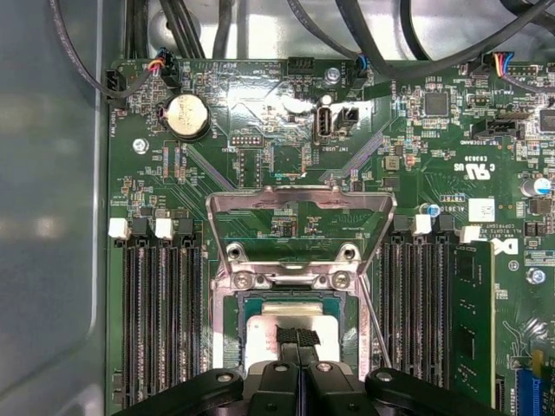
Give me the direct distance from the socket near (286, 279) to the point at (391, 185). Close to 6.9 cm.
What depth does the camera see the socket near (286, 279) at? I'd say 16.4 cm.
Distance between the point at (499, 78) and the point at (68, 178) please It's about 20.9 cm.
Of the point at (391, 185) and the point at (68, 178), which is a longer way from the camera? I'd go with the point at (391, 185).
The point at (401, 349) from the point at (93, 49), distance? They're about 20.6 cm apart.
